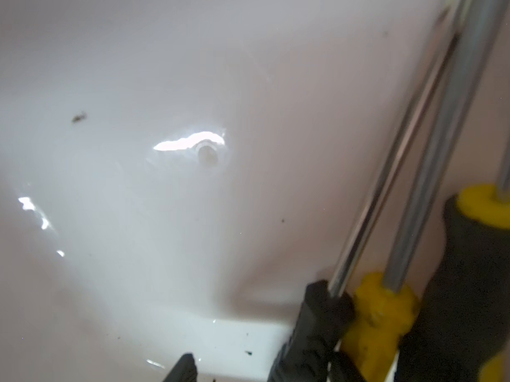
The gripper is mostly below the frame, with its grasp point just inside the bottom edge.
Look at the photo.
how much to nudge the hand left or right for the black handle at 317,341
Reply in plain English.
0.6 inches right, roughly.
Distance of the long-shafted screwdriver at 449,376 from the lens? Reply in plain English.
Its depth is about 3.2 inches.
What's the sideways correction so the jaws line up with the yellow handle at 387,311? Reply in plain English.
Approximately 1.4 inches right.
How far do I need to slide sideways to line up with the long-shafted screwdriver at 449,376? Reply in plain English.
Looks like 2.0 inches right.
